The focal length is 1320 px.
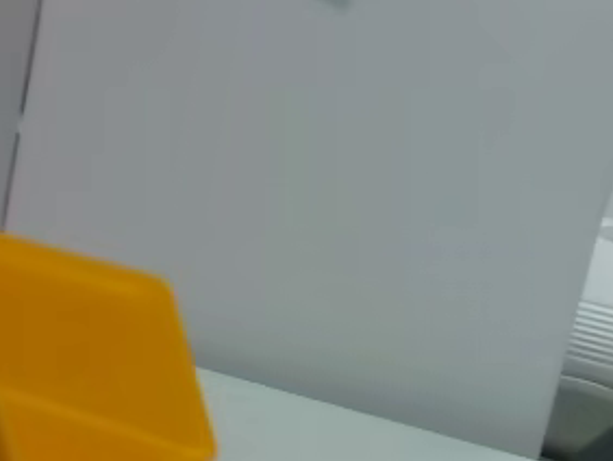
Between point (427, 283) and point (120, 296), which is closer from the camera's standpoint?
point (120, 296)

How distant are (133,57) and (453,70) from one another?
0.716ft

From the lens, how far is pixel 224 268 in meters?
0.92

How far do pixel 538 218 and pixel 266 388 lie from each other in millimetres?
211

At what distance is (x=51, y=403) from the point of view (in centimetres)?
52.7

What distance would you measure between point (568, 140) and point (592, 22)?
74 millimetres

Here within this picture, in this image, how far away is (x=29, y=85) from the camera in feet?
3.07

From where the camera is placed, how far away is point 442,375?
90.2cm

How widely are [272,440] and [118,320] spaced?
269 millimetres

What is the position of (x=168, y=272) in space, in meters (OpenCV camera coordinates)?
(-0.097, 0.030, 0.930)

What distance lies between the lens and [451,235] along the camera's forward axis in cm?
89.2

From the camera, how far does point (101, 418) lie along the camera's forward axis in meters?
0.52

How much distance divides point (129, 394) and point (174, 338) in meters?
0.03

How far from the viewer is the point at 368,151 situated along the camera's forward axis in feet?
2.94

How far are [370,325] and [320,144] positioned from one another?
0.13m

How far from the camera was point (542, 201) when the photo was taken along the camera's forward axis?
879 millimetres

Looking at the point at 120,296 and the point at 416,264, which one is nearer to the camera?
the point at 120,296

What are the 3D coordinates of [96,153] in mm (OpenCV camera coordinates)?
(-147, -54, 931)

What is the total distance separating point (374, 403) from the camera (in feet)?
2.99

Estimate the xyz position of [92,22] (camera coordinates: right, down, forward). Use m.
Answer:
(-0.148, -0.143, 0.923)
